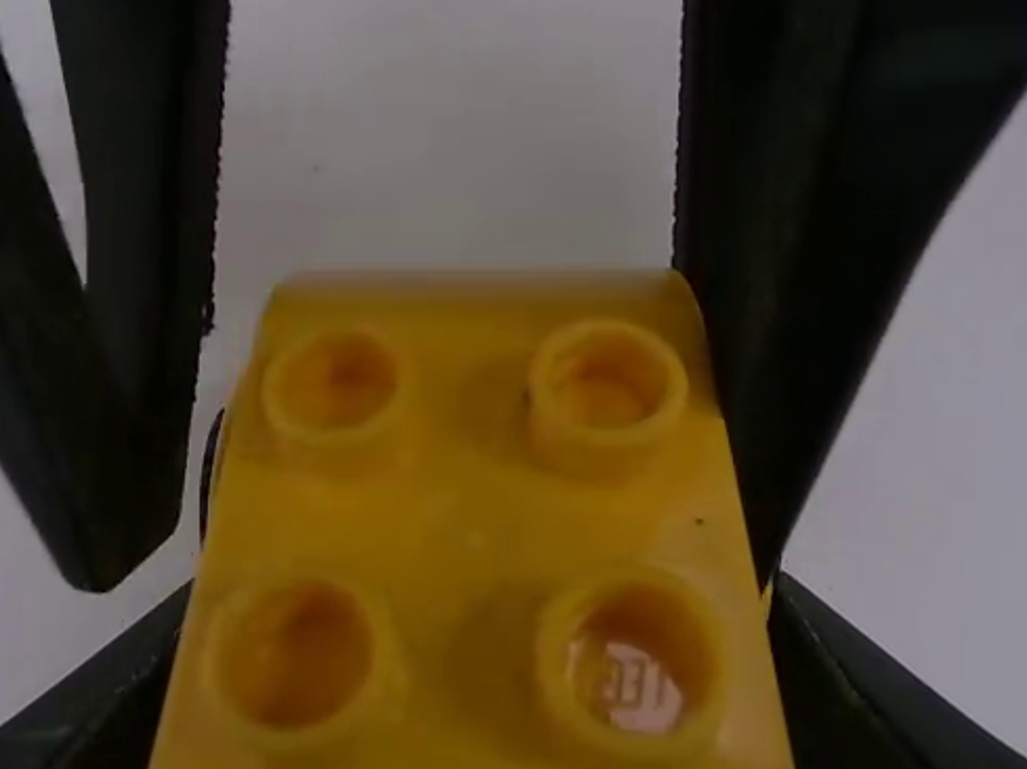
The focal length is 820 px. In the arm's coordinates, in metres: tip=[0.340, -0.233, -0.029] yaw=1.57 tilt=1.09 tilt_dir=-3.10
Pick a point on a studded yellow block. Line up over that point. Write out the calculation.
Studded yellow block: at (465, 509)
Going straight down, the gripper lands at: (482, 622)
Error right in the picture ~ 0.002 m
Error up in the picture ~ -0.004 m
Picture right, in the arm's axes = (cos(yaw), sin(yaw)) = (cos(1.57), sin(1.57)) = (0.001, 1.000)
Picture up, in the arm's axes = (-sin(yaw), cos(yaw)) = (-1.000, 0.001)
Move = error right * picture right + error up * picture up = 0.002 * (0.001, 1.000) + (-0.004) * (-1.000, 0.001) = (0.004, 0.002) m
New position = tip + move = (0.340, -0.233) + (0.004, 0.002) = (0.344, -0.231) m
Distance to move = sqrt(0.004**2 + 0.002**2) = 0.004 m
Lined up to begin with (within 0.02 m)? 0.004 < 0.02, so yes
